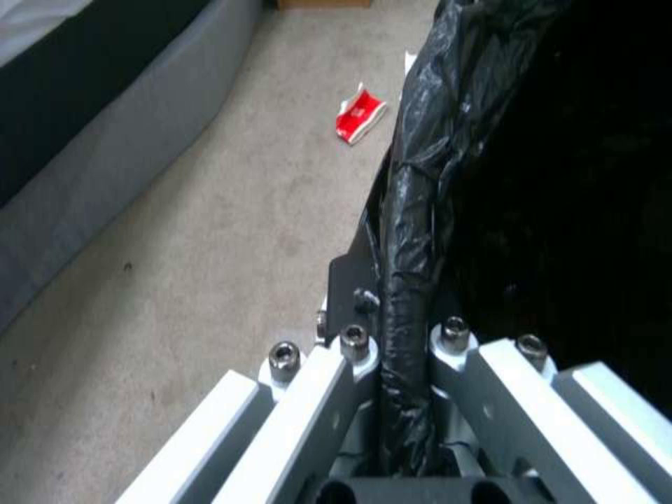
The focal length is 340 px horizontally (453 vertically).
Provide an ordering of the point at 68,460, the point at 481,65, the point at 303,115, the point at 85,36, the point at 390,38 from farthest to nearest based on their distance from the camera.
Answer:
the point at 390,38
the point at 303,115
the point at 85,36
the point at 68,460
the point at 481,65

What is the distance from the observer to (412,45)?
44.70 inches

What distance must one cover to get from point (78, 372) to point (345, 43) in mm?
1060

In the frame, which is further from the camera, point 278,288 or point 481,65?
point 278,288

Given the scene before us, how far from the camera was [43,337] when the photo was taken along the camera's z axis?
0.619m

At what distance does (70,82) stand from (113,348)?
36.8cm

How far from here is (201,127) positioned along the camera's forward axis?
951 mm

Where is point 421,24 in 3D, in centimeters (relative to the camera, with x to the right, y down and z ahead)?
(30.8, -62.7, 122.4)

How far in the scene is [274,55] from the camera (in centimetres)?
120.1

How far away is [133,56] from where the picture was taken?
725 millimetres

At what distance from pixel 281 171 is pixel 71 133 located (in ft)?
1.365

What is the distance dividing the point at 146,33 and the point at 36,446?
63.7 cm

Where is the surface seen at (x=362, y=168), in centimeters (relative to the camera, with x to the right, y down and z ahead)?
(6.2, -15.3, 79.8)

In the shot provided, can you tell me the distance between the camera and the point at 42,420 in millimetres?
533

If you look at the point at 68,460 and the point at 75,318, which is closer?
the point at 68,460

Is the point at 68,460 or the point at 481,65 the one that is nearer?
the point at 481,65

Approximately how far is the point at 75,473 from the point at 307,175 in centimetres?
58.3

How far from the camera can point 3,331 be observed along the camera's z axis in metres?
0.638

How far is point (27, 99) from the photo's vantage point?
0.544 m

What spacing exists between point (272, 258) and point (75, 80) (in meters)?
0.433

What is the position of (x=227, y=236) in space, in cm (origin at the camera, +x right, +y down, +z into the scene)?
(-23.0, -3.1, 71.8)

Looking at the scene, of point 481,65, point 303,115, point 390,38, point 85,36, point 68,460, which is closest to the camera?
point 481,65

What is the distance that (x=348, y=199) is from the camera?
2.441ft
